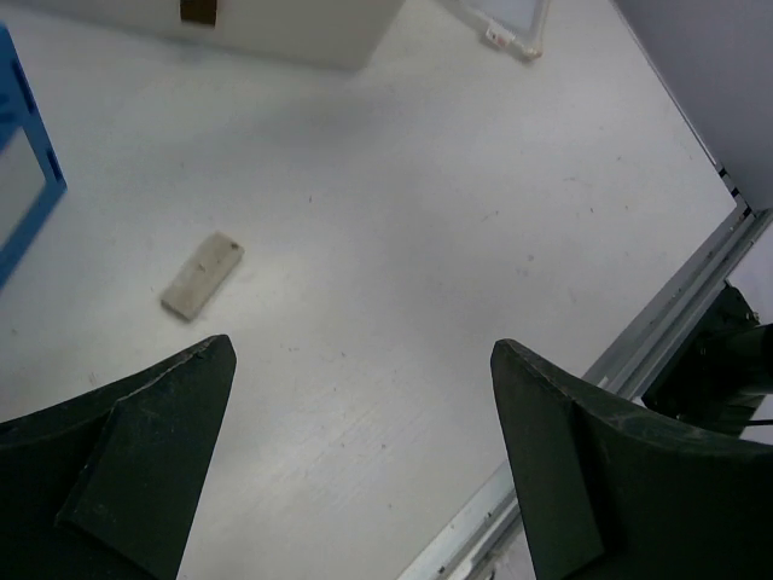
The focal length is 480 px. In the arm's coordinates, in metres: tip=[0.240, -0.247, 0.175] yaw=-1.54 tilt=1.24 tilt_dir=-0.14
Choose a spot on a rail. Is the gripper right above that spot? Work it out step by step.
Rail: pixel (628, 351)
Going straight down, the gripper lands at: (257, 395)
Error right in the picture ≈ 0.328 m
Error up in the picture ≈ 0.053 m
Picture right, in the arm's axes = (cos(yaw), sin(yaw)) = (cos(-1.54), sin(-1.54)) = (0.031, -1.000)
Picture up, in the arm's axes = (-sin(yaw), cos(yaw)) = (1.000, 0.031)
Move = error right × picture right + error up × picture up = 0.328 × (0.031, -1.000) + 0.053 × (1.000, 0.031) = (0.063, -0.326) m
New position = tip + move = (0.240, -0.247) + (0.063, -0.326) = (0.303, -0.573) m
Distance to move = √(0.063² + (-0.326)²) = 0.332 m
Lined up (within 0.02 m)? 0.332 ≥ 0.02, so no
